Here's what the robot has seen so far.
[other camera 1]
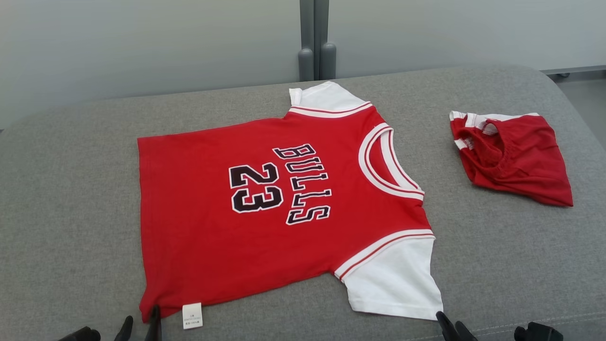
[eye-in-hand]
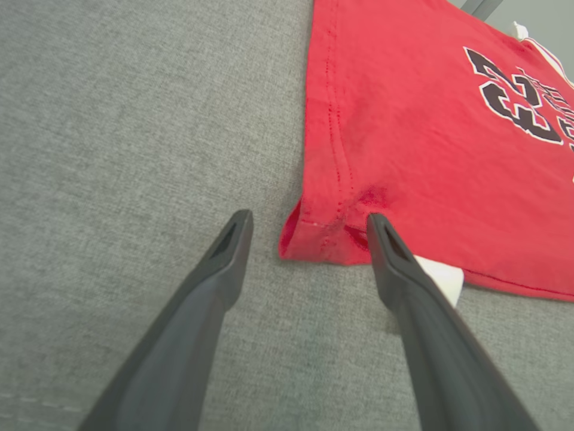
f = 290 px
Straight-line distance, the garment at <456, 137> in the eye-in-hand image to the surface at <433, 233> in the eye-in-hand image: 67 mm.
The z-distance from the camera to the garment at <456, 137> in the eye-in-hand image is 159 mm.
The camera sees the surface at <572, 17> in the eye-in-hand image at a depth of 536 mm.
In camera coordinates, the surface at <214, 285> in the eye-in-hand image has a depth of 77 mm.
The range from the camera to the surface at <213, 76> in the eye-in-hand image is 127 mm.
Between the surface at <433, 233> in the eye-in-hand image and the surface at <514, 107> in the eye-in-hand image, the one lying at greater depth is the surface at <514, 107> in the eye-in-hand image.
